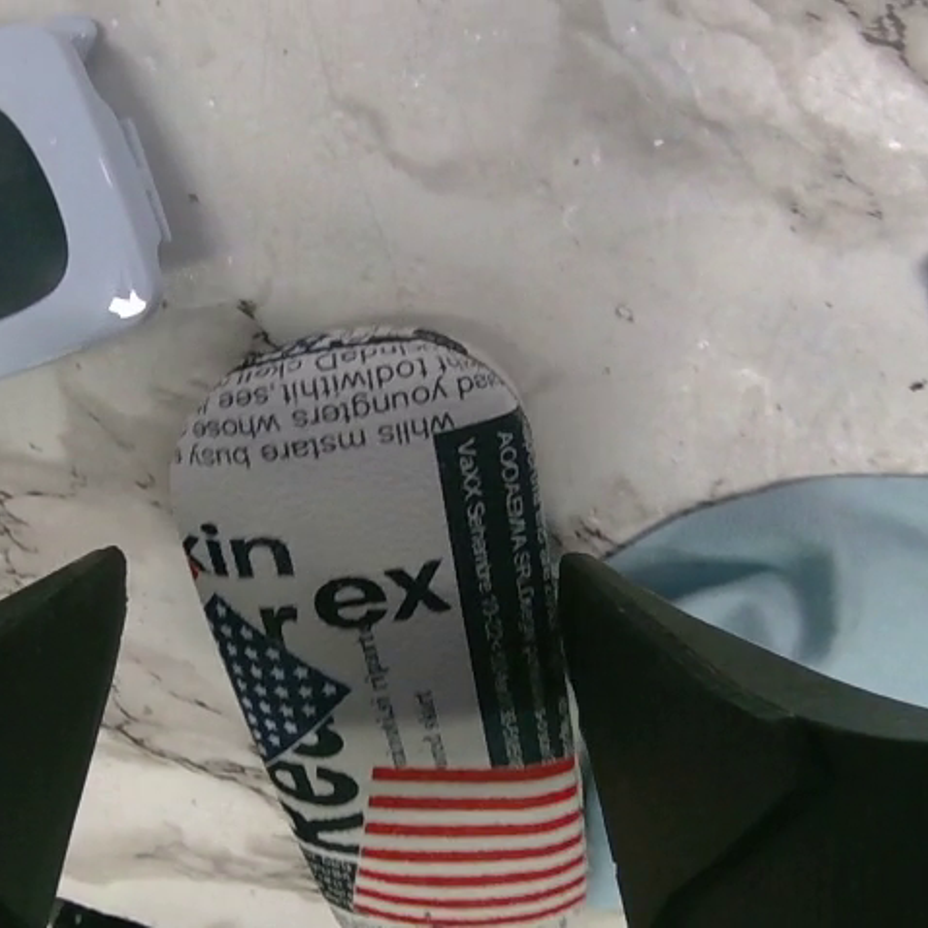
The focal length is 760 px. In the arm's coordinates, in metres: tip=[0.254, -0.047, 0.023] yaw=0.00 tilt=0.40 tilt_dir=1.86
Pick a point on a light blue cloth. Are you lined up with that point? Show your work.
Light blue cloth: at (855, 577)
Going straight down, the gripper lands at: (340, 567)
Error right in the image ≈ 0.101 m
Error up in the image ≈ -0.002 m
Image right, in the arm's axes = (cos(yaw), sin(yaw)) = (cos(0.00), sin(0.00)) = (1.000, 0.000)
Image up, in the arm's axes = (-sin(yaw), cos(yaw)) = (0.000, 1.000)
Move = error right × image right + error up × image up = 0.101 × (1.000, 0.000) + (-0.002) × (0.000, 1.000) = (0.101, -0.002) m
Target = tip + move = (0.254, -0.047) + (0.101, -0.002) = (0.355, -0.049) m
Length of the move = √(0.101² + (-0.002)²) = 0.101 m
Lined up (within 0.02 m)? 0.101 ≥ 0.02, so no
